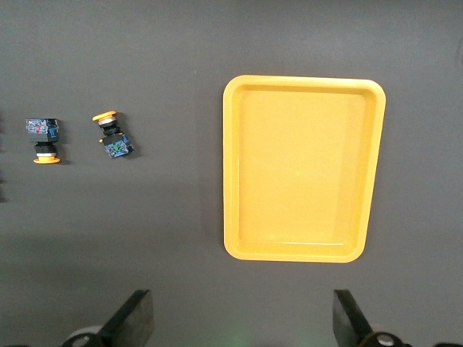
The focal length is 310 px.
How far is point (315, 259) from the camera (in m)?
0.59
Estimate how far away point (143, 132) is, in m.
0.55
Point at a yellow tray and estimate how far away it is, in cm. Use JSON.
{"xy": [304, 79], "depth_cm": 49.8}
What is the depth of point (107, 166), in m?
0.57
